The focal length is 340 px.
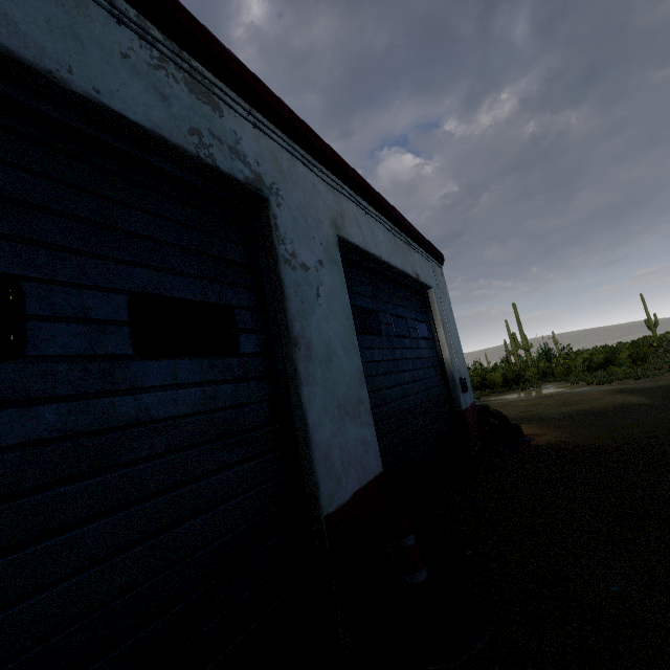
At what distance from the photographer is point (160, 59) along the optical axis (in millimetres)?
2020

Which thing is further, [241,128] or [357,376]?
[357,376]

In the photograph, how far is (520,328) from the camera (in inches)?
1809

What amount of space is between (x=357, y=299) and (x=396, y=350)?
1068 mm

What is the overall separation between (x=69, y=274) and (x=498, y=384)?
25.7 metres

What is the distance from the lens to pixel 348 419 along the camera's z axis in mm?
2816

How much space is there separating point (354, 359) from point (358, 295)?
109cm

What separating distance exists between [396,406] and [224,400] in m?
2.59

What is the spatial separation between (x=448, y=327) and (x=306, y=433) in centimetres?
527

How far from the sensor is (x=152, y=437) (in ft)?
5.31

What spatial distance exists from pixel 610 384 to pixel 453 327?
530 inches

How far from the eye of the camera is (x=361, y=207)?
13.9 ft

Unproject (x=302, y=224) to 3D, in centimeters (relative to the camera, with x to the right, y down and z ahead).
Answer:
(-29, -97, 295)

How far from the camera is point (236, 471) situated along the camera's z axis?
1.97 m

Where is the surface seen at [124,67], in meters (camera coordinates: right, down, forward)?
(-1.12, -1.43, 1.79)

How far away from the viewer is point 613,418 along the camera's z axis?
784cm

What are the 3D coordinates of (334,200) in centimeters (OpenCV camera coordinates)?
(-1, -146, 365)

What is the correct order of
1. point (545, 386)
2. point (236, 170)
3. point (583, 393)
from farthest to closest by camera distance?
point (545, 386)
point (583, 393)
point (236, 170)

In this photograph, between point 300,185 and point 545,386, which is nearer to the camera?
point 300,185

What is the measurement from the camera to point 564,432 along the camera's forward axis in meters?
7.12

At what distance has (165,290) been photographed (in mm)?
1867

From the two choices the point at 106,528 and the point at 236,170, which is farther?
the point at 236,170

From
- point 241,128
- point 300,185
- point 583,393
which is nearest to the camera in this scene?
point 241,128
